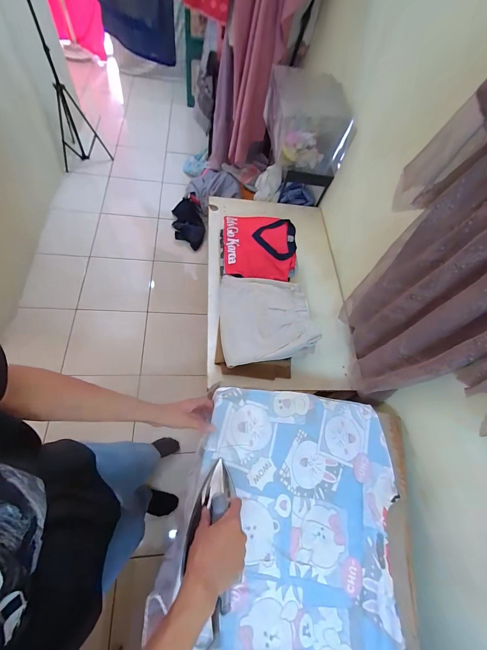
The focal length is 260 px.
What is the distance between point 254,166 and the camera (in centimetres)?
198.7

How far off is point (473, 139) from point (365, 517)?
76.5 centimetres

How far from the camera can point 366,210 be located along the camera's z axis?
121.6 cm

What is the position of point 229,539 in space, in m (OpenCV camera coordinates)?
(-0.023, 0.341, 0.399)

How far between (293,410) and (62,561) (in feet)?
1.60

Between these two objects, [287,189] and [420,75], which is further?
[287,189]

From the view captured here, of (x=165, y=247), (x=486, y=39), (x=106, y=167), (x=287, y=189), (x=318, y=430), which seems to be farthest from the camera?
(x=106, y=167)

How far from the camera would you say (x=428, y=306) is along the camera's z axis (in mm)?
588

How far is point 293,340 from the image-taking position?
2.529 feet

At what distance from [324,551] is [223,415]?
337 mm

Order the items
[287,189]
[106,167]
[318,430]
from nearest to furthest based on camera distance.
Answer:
[318,430] < [287,189] < [106,167]

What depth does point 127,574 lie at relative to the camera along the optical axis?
1.02 m

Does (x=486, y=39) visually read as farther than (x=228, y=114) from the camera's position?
No

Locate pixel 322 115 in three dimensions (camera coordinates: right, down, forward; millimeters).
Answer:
(273, -724, 968)

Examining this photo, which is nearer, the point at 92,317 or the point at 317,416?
the point at 317,416

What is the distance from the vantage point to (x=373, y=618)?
473 mm

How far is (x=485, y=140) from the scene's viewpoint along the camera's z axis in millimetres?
492

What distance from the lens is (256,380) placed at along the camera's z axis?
0.81 m

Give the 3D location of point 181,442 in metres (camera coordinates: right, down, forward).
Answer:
(-0.316, 0.600, 1.300)

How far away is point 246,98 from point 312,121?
69.9 centimetres

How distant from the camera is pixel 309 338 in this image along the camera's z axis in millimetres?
776

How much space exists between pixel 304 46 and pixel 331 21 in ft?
0.43

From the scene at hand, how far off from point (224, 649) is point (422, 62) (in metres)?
1.58
